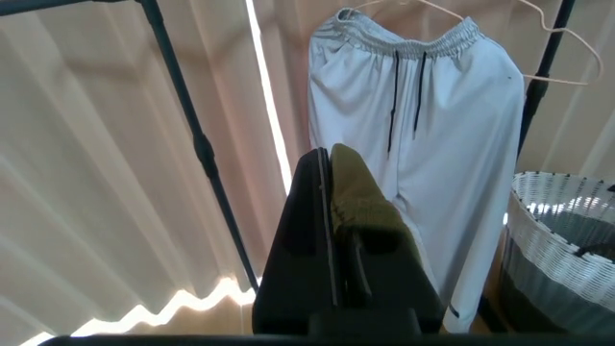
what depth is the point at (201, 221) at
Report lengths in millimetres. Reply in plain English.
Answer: 1060 millimetres, roughly.
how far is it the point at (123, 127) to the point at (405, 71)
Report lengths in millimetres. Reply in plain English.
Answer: The distance is about 643 millimetres.
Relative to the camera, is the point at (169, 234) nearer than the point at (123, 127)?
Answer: No
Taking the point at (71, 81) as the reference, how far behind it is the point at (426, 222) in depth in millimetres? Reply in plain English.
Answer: Around 119 millimetres deeper.
